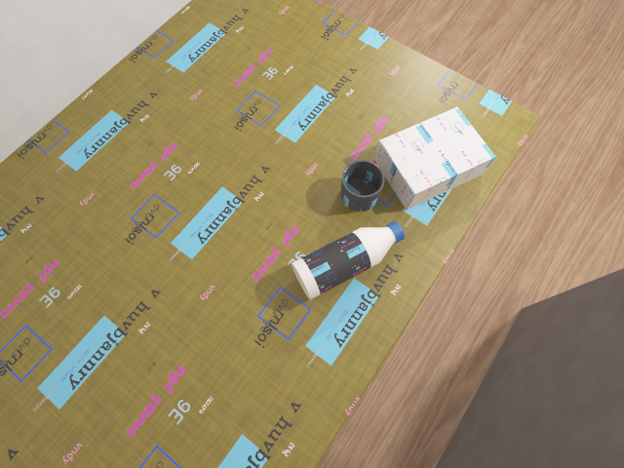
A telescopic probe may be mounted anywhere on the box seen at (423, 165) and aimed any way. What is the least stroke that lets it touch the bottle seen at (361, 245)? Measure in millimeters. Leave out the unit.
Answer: 43
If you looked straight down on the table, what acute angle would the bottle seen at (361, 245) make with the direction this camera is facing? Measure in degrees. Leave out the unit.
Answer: 62
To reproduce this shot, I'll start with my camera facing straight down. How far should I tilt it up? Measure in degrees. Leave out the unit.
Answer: 21
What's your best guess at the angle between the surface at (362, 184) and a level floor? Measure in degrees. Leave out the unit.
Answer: 1
